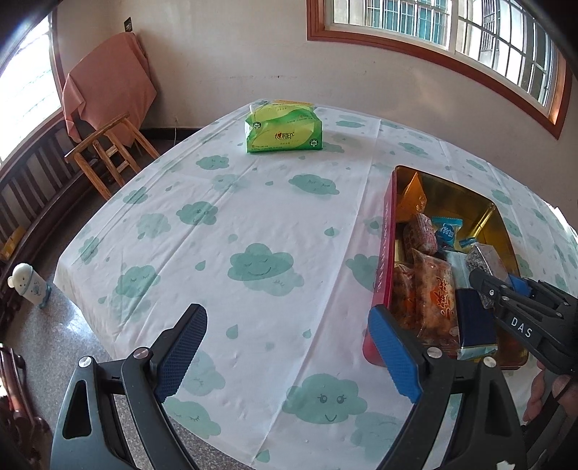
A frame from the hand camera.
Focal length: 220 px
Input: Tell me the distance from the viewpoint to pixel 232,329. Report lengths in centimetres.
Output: 18.5 cm
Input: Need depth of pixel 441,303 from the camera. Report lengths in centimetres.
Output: 14.8 cm
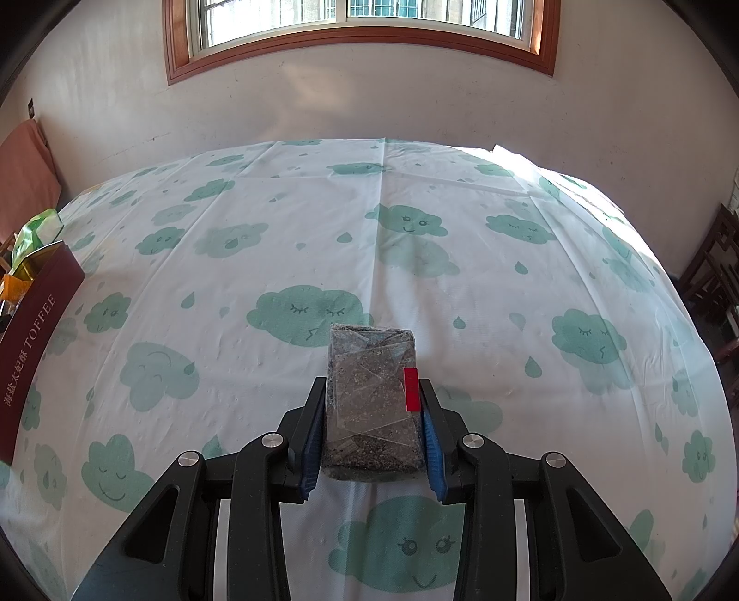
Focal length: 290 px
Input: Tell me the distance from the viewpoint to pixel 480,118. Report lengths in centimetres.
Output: 79.0 cm
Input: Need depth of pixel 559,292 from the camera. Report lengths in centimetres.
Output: 17.5 cm
